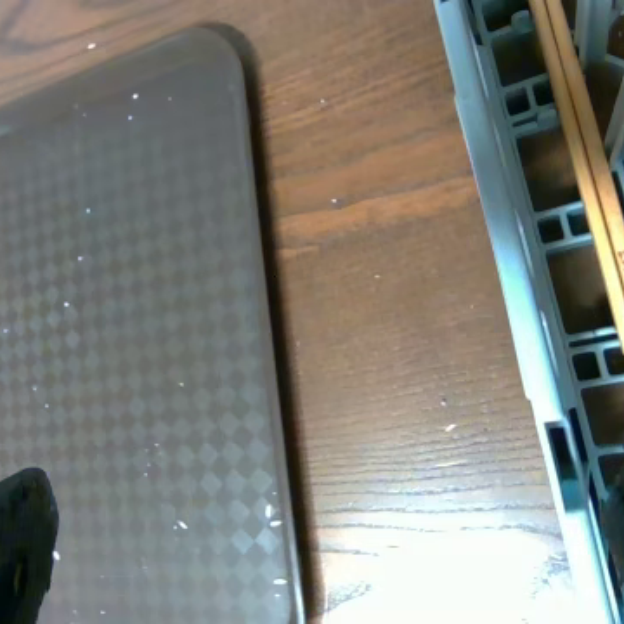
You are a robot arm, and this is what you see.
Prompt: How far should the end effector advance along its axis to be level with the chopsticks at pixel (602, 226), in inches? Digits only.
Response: 6.9

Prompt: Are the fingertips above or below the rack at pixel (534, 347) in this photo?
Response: Below

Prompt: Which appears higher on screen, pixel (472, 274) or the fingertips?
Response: Pixel (472, 274)

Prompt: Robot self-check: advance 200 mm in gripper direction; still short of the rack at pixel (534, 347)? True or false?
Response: False

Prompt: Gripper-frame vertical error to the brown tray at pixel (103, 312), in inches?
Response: down: 3.7

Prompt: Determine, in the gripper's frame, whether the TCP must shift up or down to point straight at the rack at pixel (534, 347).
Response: down

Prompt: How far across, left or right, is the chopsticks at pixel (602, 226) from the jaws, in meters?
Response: right: 0.126

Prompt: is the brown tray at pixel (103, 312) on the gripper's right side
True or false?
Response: False

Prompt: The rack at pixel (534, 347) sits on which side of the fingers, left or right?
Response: right

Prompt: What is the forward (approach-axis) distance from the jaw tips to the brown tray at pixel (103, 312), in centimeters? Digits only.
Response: 28.4

